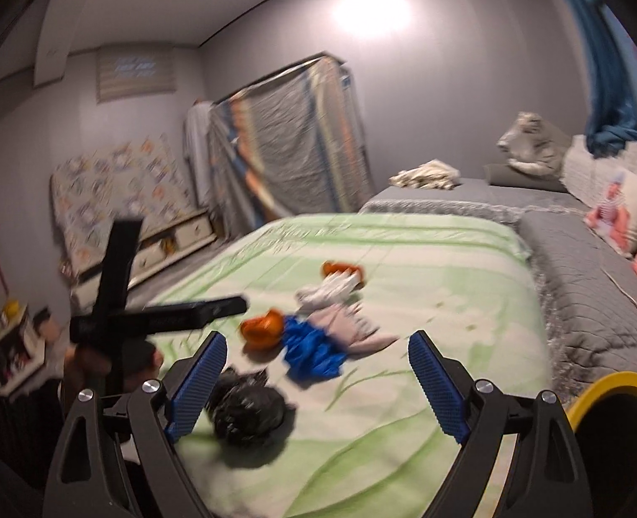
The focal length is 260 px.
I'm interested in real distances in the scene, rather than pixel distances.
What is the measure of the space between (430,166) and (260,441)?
6.425 ft

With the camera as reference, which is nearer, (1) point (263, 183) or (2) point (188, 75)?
(1) point (263, 183)

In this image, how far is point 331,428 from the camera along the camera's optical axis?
18.4cm

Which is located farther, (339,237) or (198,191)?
(198,191)

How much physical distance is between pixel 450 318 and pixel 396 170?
219.7cm

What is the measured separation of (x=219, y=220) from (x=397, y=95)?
2.406m

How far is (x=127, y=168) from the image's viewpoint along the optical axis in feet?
6.972

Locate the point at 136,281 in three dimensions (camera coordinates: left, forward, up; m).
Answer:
(1.905, 2.193, -0.224)

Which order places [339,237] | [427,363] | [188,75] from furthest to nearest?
[188,75] → [339,237] → [427,363]

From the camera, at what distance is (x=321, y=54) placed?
62.80 inches

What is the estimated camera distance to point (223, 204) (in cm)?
279.3

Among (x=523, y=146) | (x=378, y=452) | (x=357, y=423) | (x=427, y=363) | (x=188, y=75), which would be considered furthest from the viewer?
(x=188, y=75)

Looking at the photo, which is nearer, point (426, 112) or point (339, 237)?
point (339, 237)

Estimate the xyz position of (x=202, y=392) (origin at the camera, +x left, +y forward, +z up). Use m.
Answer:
(0.046, 0.085, -0.053)

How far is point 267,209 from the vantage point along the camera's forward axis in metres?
2.476

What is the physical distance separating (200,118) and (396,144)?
2303mm

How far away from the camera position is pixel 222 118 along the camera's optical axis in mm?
2309

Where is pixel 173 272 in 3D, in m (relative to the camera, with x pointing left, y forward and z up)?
(1.516, 2.394, -0.140)

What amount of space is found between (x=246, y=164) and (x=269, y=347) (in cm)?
243.8

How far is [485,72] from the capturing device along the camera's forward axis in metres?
1.376

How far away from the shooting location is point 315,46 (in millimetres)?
1989

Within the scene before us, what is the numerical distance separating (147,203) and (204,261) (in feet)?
3.285

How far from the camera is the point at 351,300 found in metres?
0.377
